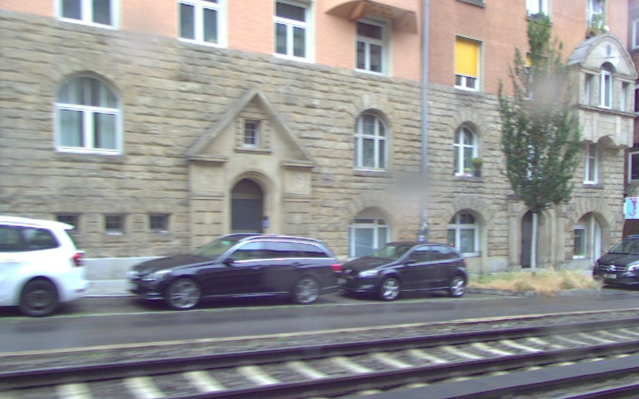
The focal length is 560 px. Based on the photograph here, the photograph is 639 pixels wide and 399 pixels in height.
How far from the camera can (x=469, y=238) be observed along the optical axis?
75.7 ft

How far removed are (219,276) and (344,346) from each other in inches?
182

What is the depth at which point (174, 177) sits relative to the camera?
15780 mm

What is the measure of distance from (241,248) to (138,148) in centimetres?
457

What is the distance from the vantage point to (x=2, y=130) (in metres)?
13.5

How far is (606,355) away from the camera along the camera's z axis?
7122 mm

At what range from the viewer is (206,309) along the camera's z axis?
1060 cm

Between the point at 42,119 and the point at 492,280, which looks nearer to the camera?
the point at 42,119

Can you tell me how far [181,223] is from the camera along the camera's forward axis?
52.1 ft

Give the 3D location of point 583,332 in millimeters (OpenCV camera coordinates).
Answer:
(4539, 2223, 9648)

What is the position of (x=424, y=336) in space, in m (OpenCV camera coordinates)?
(1.56, 1.96, 8.25)

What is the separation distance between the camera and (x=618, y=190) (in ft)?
91.7

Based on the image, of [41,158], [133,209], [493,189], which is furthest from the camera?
[493,189]

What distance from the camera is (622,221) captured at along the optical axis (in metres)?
30.6

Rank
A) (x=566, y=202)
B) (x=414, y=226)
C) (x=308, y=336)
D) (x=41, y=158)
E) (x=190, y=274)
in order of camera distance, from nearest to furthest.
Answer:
(x=308, y=336)
(x=190, y=274)
(x=41, y=158)
(x=414, y=226)
(x=566, y=202)

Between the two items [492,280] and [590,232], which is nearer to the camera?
[492,280]

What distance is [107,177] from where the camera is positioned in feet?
48.5

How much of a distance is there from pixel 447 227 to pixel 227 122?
1342 centimetres

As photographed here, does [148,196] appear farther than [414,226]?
No

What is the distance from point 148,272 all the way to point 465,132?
52.3 ft

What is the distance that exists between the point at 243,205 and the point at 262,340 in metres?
10.3

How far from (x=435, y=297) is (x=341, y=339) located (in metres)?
6.97

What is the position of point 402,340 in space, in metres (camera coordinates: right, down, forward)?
(1.20, 1.97, 8.04)
